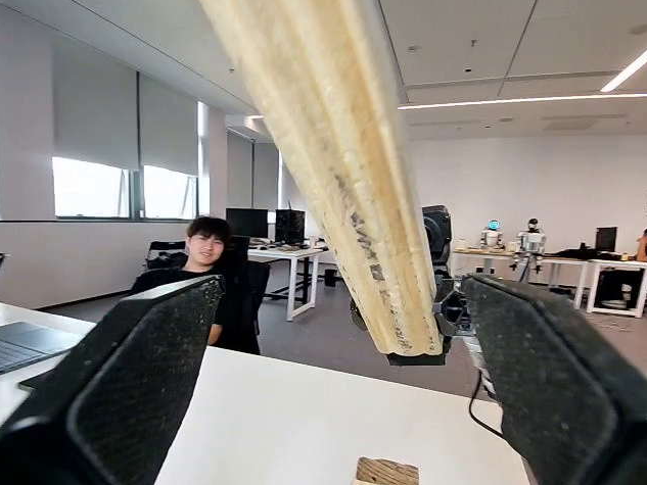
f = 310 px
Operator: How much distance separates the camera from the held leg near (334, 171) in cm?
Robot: 9.4 centimeters.
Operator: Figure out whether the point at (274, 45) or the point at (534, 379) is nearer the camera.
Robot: The point at (534, 379).
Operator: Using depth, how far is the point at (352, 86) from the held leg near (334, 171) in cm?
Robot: 2.2 centimeters.
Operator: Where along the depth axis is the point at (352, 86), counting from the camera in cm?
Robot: 8.6 centimeters.
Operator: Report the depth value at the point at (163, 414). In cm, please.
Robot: 6.6 centimeters.
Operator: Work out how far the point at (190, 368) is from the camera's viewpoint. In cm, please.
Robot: 7.9 centimeters.
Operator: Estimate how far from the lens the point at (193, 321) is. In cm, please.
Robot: 8.2 centimeters.
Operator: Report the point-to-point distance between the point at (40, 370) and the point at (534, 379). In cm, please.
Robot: 93.7 centimeters.
